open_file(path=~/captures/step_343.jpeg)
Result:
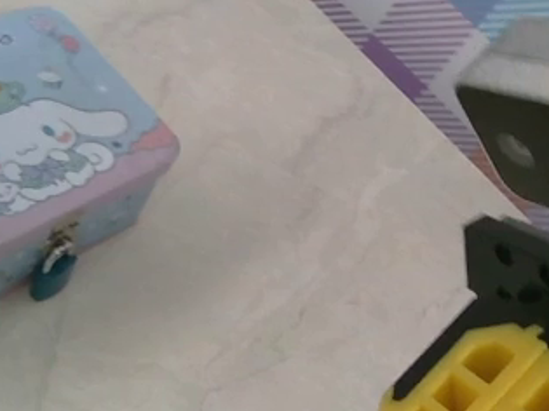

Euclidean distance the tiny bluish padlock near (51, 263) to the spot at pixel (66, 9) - 10.1 in
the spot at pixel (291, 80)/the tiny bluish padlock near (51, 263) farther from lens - the spot at pixel (291, 80)
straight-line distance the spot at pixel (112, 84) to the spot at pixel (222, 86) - 6.9 in
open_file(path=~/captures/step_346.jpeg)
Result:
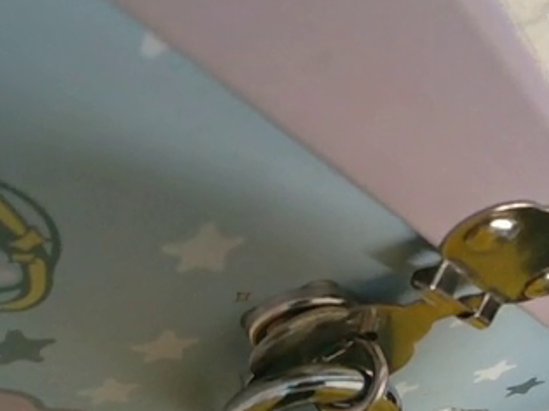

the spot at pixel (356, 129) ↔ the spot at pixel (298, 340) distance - 1.1 in
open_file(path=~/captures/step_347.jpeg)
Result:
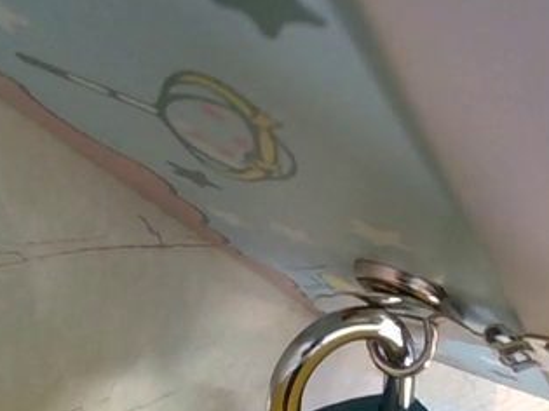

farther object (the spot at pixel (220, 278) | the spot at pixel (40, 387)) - the spot at pixel (220, 278)
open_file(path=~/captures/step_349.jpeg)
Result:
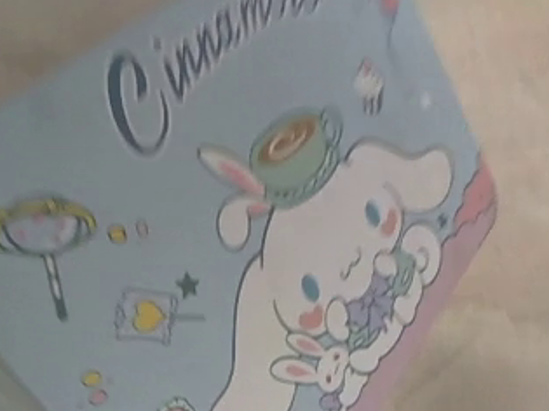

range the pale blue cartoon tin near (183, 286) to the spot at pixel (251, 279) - 0.8 in
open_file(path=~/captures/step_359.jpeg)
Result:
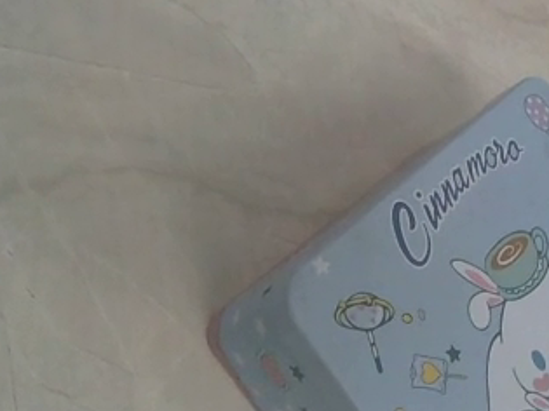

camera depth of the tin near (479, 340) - 9.2 in
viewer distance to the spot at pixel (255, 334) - 9.3 in
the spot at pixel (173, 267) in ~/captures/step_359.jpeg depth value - 10.8 in
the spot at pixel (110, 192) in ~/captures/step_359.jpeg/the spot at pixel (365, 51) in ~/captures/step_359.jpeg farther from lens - the spot at pixel (365, 51) in ~/captures/step_359.jpeg
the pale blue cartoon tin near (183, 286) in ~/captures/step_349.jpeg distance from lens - 6.3 in
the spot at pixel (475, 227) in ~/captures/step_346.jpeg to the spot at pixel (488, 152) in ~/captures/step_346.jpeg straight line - 0.4 in
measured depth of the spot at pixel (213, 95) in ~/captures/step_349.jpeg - 6.7 in
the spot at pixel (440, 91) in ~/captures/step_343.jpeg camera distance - 29.8 in
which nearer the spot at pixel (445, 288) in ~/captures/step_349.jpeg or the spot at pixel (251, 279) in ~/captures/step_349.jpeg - the spot at pixel (251, 279) in ~/captures/step_349.jpeg
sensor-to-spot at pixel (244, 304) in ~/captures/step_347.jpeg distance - 5.3 in
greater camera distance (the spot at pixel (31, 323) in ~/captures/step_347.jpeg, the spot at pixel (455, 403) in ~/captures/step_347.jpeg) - the spot at pixel (455, 403) in ~/captures/step_347.jpeg
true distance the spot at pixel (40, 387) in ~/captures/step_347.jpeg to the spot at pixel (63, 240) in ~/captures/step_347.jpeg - 0.8 in
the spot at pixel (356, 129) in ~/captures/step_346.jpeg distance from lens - 2.6 in
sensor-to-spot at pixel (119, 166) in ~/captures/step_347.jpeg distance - 3.7 in
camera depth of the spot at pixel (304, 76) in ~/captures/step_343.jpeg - 25.3 in
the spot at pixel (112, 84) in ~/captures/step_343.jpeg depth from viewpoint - 16.3 in
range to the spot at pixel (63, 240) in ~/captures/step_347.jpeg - 3.7 in
